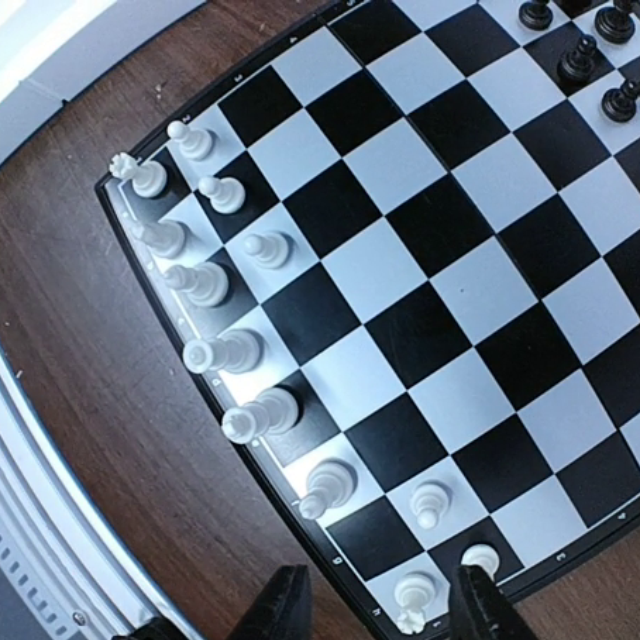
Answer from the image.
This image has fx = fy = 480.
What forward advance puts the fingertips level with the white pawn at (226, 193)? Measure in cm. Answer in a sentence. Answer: Measured along the approach axis, the fingertips are short of the white pawn at (226, 193) by 13.4 centimetres.
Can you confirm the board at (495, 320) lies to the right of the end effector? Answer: Yes.
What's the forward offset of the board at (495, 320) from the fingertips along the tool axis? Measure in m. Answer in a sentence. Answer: The along-axis distance from the fingertips to the board at (495, 320) works out to 0.108 metres.
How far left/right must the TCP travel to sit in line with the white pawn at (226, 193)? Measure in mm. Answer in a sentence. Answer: To line the gripper up with the white pawn at (226, 193), it needs to move 63 millimetres to the left.
